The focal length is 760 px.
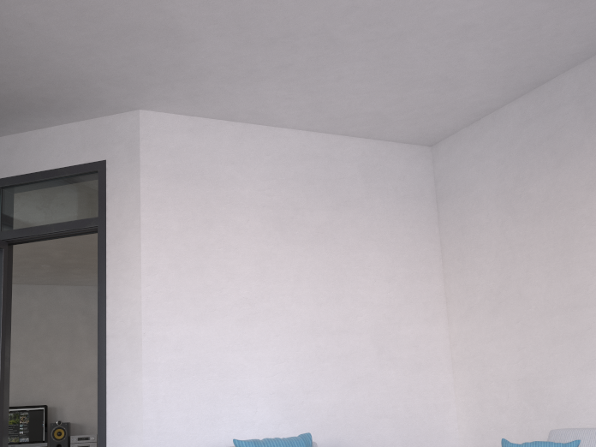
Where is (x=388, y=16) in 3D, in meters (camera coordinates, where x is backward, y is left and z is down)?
(-3.94, -0.46, -1.06)

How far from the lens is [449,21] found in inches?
159

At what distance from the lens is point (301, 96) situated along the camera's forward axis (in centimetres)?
486

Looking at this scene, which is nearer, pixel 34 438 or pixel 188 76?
pixel 188 76

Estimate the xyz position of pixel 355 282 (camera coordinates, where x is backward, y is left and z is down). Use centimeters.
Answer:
(-533, -41, 41)

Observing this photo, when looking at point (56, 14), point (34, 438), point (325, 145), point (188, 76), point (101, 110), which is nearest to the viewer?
point (56, 14)

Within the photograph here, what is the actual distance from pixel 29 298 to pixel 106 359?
4.80 m

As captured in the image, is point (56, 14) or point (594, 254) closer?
point (56, 14)

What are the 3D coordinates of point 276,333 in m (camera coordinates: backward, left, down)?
(-4.96, 0.14, 0.72)

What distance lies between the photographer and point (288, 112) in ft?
16.8

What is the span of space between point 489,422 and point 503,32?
2.58m

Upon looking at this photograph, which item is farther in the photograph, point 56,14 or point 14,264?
point 14,264

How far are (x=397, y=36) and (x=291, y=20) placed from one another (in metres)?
0.62

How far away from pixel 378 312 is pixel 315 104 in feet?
4.98

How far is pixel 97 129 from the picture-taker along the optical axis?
5.00 m

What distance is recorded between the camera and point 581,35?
426cm

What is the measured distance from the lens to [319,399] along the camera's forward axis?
498 cm

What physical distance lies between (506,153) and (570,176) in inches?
24.2

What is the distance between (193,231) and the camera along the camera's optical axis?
4883 mm

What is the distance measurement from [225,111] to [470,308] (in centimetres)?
219

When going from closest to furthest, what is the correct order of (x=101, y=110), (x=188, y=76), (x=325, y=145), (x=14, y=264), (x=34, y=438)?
(x=188, y=76)
(x=101, y=110)
(x=325, y=145)
(x=14, y=264)
(x=34, y=438)

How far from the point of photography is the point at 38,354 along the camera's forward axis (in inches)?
349

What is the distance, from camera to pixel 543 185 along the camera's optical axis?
4815mm
